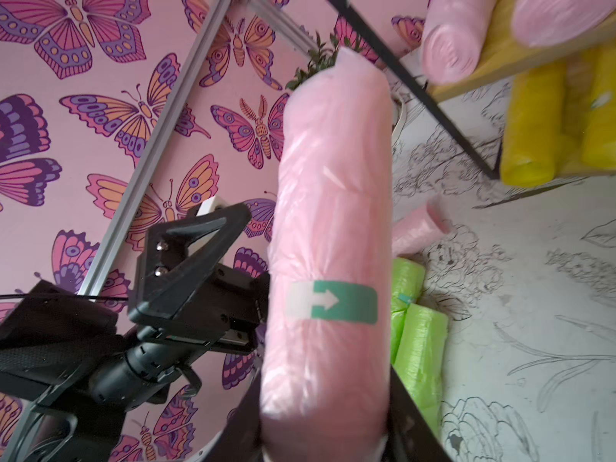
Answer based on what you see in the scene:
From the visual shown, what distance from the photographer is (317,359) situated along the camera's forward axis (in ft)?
0.224

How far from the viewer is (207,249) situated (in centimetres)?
16.5

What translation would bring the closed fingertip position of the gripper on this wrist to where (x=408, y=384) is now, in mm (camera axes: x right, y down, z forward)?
(109, 114, 196)

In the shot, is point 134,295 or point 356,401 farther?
point 134,295

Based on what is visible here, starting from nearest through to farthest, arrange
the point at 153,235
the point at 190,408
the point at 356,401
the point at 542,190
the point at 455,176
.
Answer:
the point at 356,401 → the point at 153,235 → the point at 542,190 → the point at 455,176 → the point at 190,408

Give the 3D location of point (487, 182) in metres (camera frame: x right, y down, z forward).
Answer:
(0.246, -0.062, 0.338)

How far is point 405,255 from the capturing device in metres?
0.385

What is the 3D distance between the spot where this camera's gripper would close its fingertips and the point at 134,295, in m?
0.125

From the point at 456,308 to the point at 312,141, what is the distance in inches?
12.44

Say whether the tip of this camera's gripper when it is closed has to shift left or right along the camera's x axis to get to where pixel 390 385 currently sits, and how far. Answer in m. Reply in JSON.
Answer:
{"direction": "right", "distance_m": 0.018}

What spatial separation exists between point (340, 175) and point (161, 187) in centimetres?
59.3

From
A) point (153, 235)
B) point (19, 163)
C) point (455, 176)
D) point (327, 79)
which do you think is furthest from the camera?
point (19, 163)

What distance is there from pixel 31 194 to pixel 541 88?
78.0 centimetres

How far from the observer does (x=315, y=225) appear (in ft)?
0.267

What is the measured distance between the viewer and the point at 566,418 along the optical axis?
212mm

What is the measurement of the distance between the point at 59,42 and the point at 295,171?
0.670 metres

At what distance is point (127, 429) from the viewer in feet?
1.892

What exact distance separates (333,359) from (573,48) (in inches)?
8.87

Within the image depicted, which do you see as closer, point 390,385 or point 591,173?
point 390,385

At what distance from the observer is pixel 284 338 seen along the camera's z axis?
73 mm

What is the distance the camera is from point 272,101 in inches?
27.07

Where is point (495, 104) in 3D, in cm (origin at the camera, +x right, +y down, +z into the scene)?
(27.9, -17.5, 36.3)

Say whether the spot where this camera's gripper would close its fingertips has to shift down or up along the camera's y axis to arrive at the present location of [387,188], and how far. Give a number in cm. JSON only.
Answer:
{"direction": "up", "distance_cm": 6.3}

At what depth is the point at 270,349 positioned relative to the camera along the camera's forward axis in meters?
0.077

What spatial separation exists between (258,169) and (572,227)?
23.74 inches

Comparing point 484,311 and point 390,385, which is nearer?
point 390,385

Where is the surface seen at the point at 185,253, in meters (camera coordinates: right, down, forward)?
(-0.086, 0.014, 0.191)
